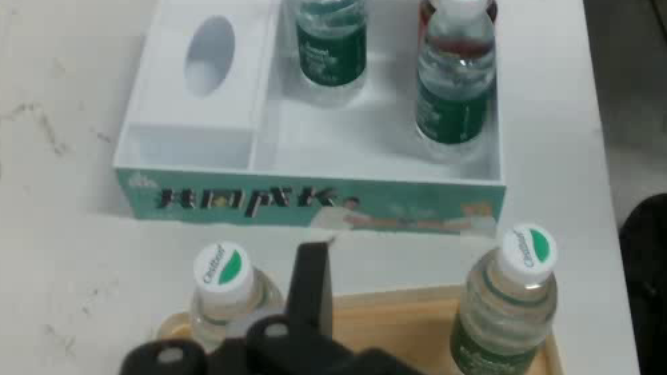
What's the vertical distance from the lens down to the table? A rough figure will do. Roughly 584 millimetres.
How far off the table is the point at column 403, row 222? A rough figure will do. Roughly 20 millimetres.
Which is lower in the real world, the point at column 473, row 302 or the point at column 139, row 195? The point at column 139, row 195.
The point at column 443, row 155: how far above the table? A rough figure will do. Roughly 16 millimetres.
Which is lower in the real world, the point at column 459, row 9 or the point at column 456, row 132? The point at column 456, row 132.
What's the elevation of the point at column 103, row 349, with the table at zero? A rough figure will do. Roughly 0 millimetres.
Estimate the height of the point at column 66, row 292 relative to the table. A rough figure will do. Roughly 0 millimetres.
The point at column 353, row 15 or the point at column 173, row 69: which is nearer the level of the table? The point at column 173, row 69.
